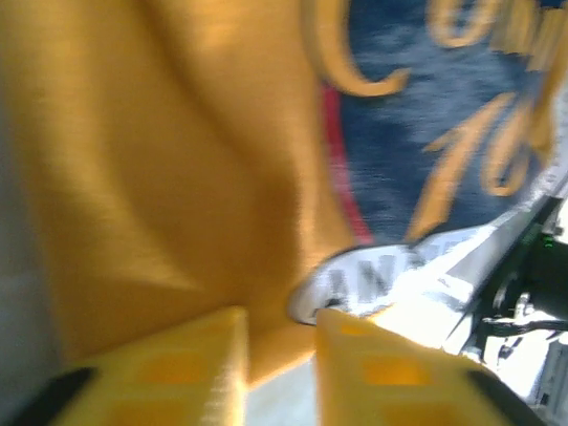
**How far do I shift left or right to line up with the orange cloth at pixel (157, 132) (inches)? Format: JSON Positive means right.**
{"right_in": -0.8}

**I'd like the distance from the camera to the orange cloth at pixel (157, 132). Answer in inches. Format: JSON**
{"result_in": 2.8}

